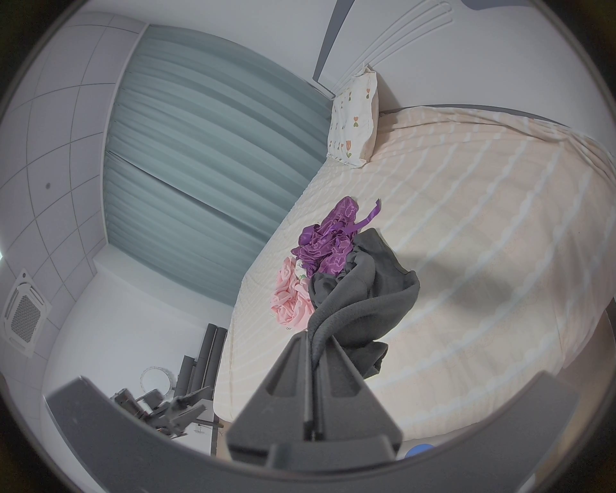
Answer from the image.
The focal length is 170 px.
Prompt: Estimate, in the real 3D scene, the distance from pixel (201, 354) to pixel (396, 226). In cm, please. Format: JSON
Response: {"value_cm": 300.5}

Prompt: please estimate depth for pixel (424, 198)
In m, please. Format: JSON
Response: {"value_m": 0.330}

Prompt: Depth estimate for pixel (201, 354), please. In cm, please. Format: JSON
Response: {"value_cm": 200.8}

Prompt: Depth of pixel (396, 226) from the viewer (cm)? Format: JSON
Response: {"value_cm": 37.6}

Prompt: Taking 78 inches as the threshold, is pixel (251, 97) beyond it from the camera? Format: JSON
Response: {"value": false}

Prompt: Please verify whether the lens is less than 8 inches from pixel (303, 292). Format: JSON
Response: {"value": false}

